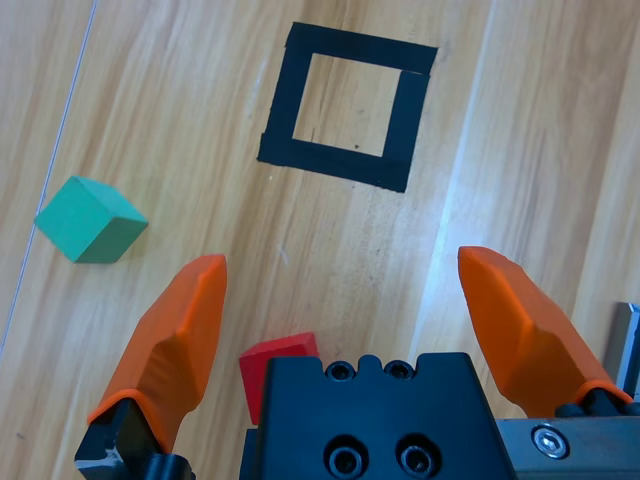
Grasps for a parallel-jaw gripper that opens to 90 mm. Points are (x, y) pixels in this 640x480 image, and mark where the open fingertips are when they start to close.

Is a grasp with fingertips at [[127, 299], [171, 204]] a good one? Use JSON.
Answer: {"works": false, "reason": "slips"}

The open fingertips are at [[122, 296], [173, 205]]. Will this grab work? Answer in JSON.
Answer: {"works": false, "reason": "slips"}

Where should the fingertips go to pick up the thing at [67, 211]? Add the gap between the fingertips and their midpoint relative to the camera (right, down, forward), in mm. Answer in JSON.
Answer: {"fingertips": [[73, 265], [141, 185]], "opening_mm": 74, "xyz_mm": [-147, -12, 271]}

